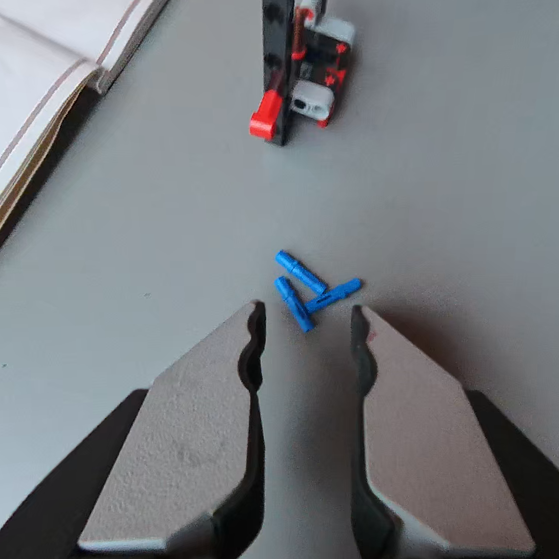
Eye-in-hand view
From where the picture was taken, the point at (132, 33) is about 0.200 m away.
The point at (391, 278) is at a depth of 0.172 m.
The z-distance from the camera to the point at (453, 356) is 0.161 m.
The distance separating the point at (453, 356) and the point at (367, 229) is roughly 0.064 m.
The camera is separated from the point at (372, 386) by 0.091 m.
The distance from the camera to the point at (131, 94) is 0.197 m.
Judging by eye, the point at (42, 156) is 0.177 m from the camera.
